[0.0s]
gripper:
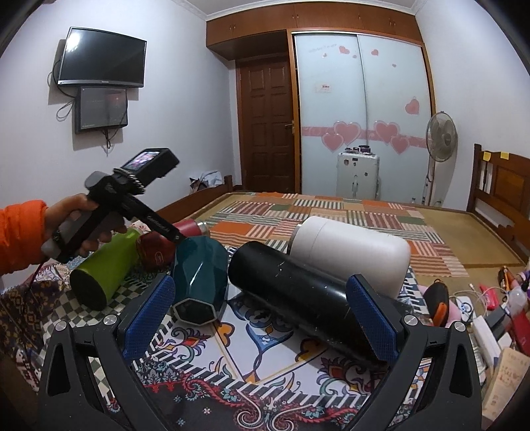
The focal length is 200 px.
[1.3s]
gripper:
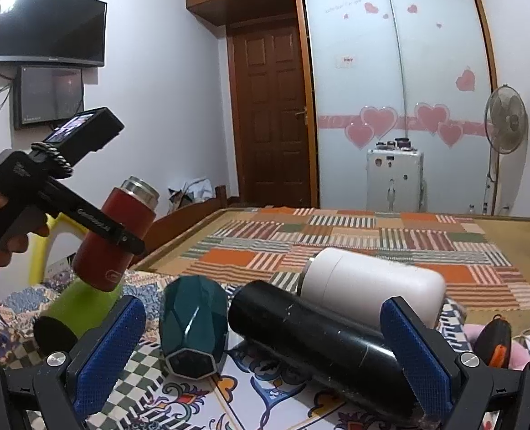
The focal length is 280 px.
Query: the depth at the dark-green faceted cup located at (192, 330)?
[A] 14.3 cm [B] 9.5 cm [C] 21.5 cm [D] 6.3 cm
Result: C
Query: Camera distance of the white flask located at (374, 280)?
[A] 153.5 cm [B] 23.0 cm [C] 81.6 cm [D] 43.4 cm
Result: B
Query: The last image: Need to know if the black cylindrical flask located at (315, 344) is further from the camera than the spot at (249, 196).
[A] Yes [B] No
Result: B
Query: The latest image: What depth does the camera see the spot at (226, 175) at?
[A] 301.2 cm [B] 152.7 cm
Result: A
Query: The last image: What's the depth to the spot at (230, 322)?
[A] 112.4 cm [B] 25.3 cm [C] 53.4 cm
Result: B
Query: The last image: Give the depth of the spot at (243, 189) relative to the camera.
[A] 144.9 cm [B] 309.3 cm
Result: B
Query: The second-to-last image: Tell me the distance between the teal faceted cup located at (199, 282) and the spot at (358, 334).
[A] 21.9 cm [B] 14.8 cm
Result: B
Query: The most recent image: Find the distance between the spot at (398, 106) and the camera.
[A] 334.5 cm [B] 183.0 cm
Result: B
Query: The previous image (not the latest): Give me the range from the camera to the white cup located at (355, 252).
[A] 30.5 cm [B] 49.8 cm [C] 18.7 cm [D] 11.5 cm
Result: C
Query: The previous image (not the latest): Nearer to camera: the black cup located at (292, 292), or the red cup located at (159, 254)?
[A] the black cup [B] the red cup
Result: A
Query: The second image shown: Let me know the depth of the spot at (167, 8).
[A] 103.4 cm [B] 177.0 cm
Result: B
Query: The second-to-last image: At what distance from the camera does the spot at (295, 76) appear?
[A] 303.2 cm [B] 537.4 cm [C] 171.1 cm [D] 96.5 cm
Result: C
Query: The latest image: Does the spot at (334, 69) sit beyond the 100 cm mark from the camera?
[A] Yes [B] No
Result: A
